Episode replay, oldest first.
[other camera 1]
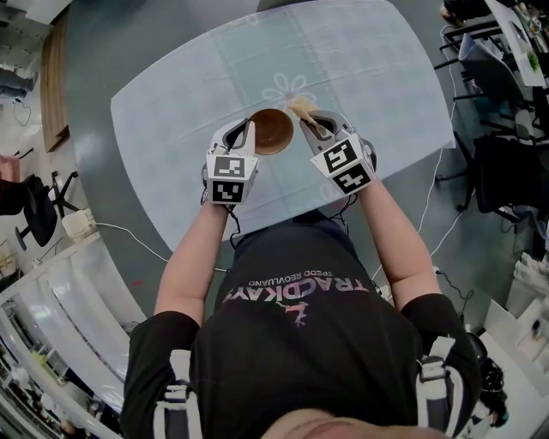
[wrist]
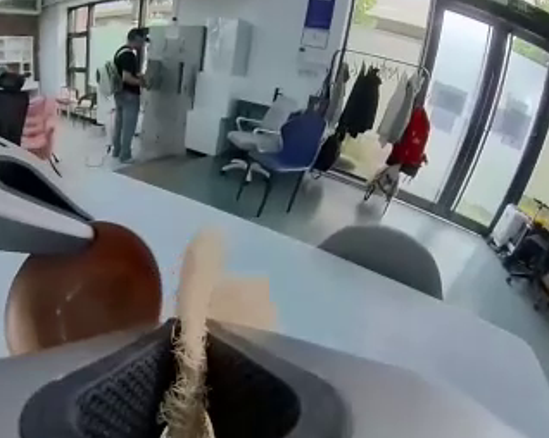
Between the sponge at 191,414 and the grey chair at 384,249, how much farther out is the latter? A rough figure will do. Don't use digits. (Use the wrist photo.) nineteen inches
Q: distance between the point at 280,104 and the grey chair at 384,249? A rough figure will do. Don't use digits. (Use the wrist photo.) ninety-nine inches
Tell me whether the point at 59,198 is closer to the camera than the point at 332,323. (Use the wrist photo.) yes
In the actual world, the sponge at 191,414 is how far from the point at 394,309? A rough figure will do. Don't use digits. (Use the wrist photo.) eighteen inches
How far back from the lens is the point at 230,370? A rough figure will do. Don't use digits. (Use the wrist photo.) three inches
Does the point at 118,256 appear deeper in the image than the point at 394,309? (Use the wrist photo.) no
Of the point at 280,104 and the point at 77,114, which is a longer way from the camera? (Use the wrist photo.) the point at 77,114
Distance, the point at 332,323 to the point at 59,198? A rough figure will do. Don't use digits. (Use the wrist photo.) fifteen inches
